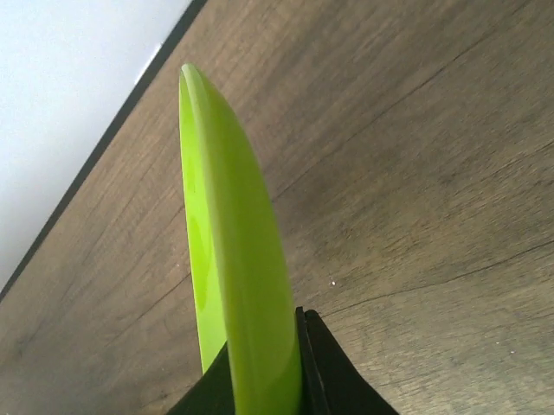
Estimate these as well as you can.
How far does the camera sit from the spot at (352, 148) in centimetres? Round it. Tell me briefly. The spot at (352, 148) has a depth from the camera of 20 centimeters.
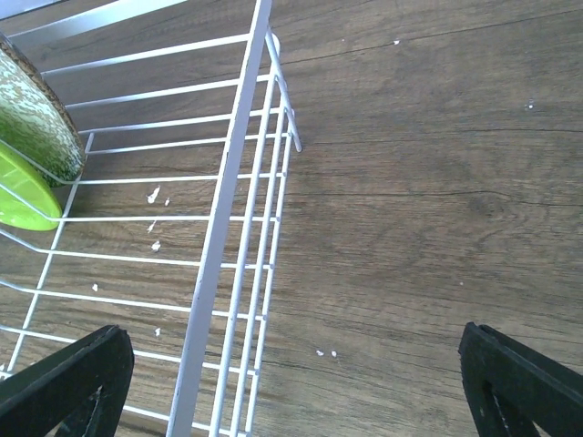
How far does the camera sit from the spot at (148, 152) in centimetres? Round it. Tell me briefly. The spot at (148, 152) has a depth from the camera of 32 centimeters.
